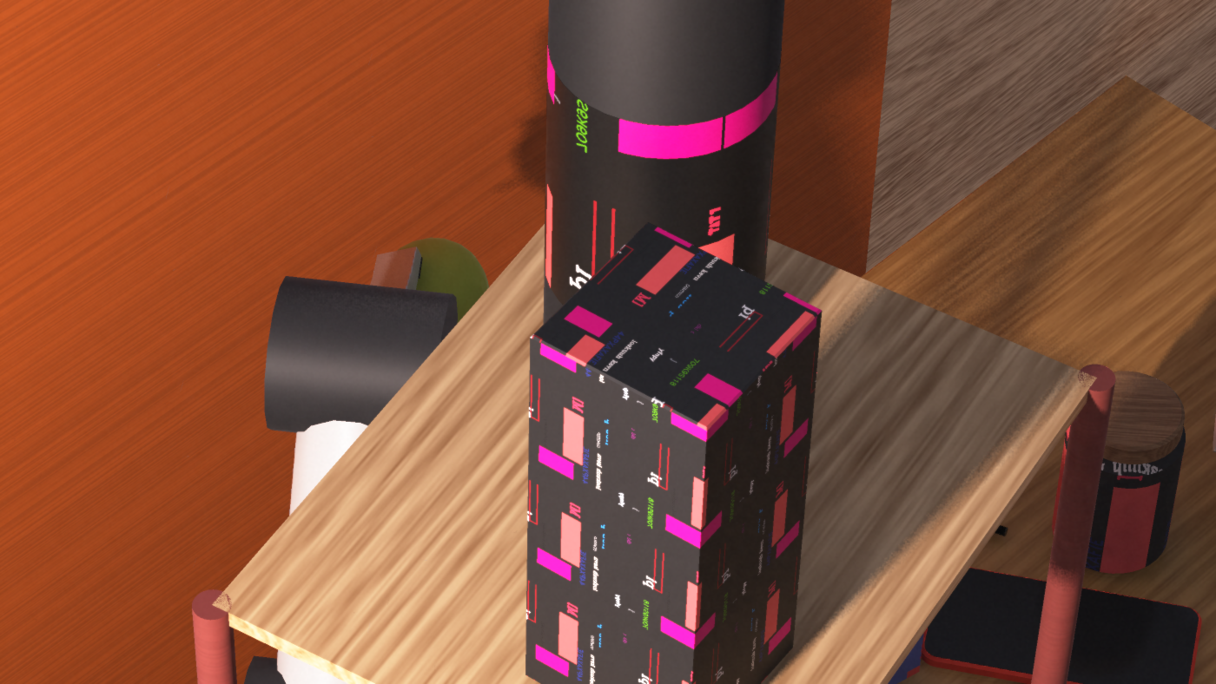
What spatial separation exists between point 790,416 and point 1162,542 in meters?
0.985

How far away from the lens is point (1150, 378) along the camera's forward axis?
92.65 inches

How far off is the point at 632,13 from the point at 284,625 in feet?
0.883

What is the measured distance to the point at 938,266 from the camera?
2.569 metres

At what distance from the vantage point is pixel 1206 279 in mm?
2566

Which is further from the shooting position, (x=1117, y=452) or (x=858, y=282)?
(x=1117, y=452)

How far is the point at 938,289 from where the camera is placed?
2555 millimetres

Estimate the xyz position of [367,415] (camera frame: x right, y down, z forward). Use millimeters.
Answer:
(-119, 36, 2043)

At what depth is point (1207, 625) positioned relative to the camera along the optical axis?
237.0 cm

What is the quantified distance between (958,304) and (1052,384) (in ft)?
2.938

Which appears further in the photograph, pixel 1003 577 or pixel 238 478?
pixel 238 478

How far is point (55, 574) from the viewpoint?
2446mm

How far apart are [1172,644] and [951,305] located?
11.72 inches

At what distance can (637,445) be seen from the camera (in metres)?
1.411

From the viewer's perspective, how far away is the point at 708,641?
147.3 cm

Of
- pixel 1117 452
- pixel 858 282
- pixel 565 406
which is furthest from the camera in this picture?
pixel 1117 452

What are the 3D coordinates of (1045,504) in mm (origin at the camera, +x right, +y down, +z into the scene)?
(258, 96, 2432)
